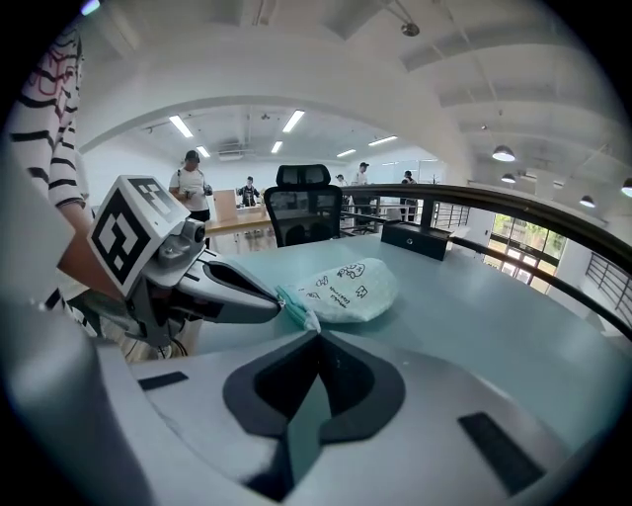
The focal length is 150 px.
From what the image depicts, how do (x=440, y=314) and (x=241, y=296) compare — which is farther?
(x=440, y=314)

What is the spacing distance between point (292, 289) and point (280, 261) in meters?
0.218

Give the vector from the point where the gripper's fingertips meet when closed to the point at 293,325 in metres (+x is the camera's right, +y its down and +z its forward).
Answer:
(-0.031, 0.057, 0.110)

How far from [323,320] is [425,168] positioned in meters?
5.736

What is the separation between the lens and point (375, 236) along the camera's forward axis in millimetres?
648

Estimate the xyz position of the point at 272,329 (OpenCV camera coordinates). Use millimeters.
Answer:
(-71, 115, 210)

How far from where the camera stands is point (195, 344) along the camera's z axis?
0.167 m

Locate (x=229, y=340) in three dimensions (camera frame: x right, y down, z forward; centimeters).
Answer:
(-13.2, 12.7, 18.4)

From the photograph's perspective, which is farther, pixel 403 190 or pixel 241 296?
pixel 403 190

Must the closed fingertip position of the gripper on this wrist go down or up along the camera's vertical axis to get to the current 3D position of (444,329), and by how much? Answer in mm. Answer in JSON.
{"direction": "down", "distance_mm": 67}

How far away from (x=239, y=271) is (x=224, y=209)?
1559mm

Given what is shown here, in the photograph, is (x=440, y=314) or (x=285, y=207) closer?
(x=440, y=314)

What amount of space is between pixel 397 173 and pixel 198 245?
5.737 metres

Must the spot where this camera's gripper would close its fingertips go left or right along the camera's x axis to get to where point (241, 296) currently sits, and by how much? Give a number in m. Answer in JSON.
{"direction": "left", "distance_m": 0.068}

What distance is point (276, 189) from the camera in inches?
35.35

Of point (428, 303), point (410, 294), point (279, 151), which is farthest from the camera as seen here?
point (279, 151)

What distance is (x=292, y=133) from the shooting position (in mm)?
3904

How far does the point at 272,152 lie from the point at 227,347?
19.501 ft

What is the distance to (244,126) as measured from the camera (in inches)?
125.18

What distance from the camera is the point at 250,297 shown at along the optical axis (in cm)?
14.1

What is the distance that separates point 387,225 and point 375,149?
5.846 metres

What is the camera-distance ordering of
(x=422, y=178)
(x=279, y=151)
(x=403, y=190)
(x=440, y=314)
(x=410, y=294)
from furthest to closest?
(x=279, y=151), (x=422, y=178), (x=403, y=190), (x=410, y=294), (x=440, y=314)

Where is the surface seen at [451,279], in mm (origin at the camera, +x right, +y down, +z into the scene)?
(343, 63, 307)

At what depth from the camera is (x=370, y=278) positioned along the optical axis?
0.223 meters

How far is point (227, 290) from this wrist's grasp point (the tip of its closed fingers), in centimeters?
8.6

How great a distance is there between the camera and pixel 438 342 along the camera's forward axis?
164mm

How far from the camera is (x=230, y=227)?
46.45 inches
